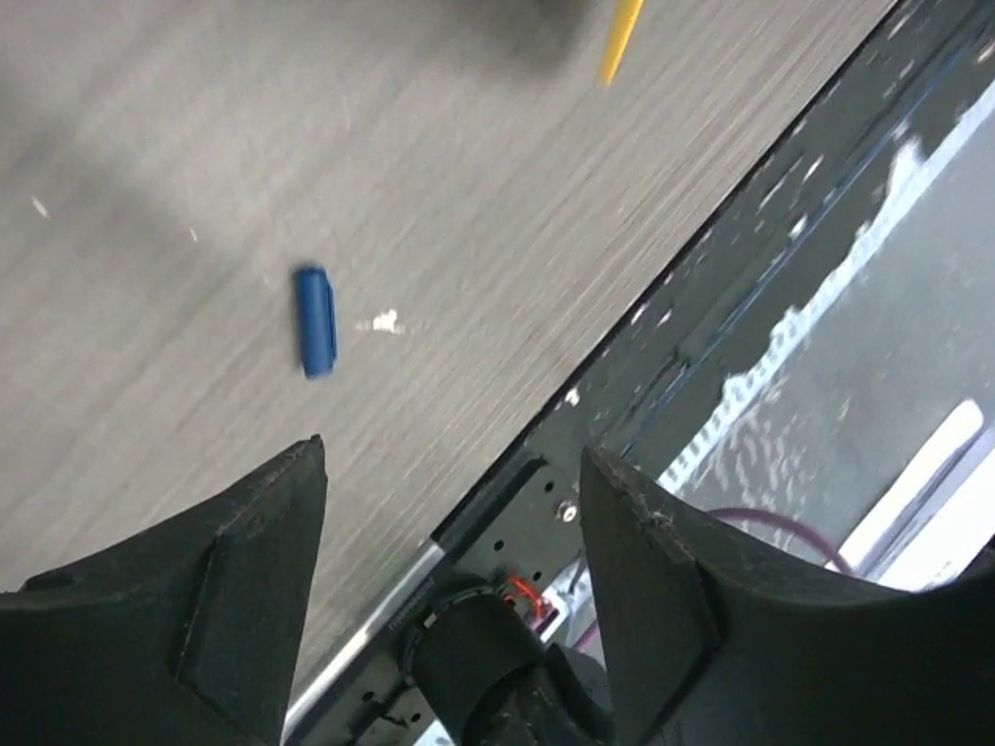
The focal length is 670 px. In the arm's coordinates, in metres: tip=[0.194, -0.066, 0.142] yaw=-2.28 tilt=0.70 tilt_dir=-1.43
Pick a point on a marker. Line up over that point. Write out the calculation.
Marker: at (313, 280)
Going straight down, the gripper lands at: (286, 314)
Offset right in the picture: about 0.010 m
Offset up in the picture: about 0.013 m
Picture right, in the arm's axes = (cos(yaw), sin(yaw)) = (cos(-2.28), sin(-2.28)) = (-0.651, -0.759)
Picture up, in the arm's axes = (-sin(yaw), cos(yaw)) = (0.759, -0.651)
Move = offset right * picture right + offset up * picture up = 0.010 * (-0.651, -0.759) + 0.013 * (0.759, -0.651) = (0.003, -0.016) m
Target = tip + move = (0.194, -0.066) + (0.003, -0.016) = (0.197, -0.082) m
Distance to move = sqrt(0.003^2 + (-0.016)^2) = 0.016 m
Lined up before moving (within 0.02 m)? 0.016 < 0.02, so yes
